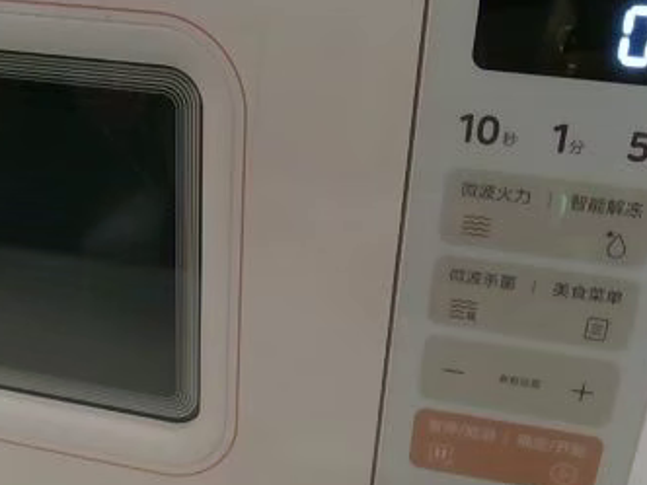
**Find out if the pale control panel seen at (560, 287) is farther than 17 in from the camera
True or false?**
false

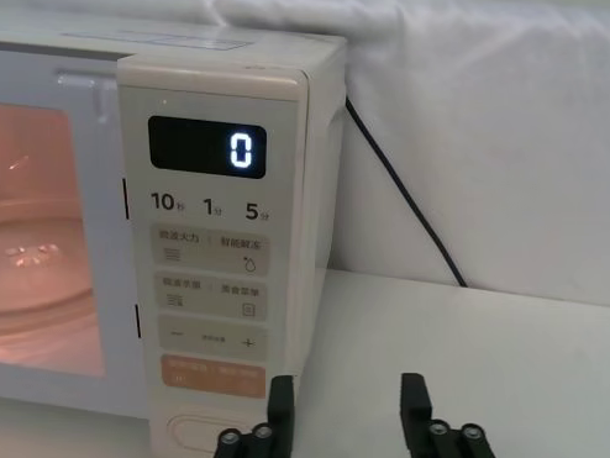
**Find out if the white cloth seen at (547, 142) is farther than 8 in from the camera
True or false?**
true

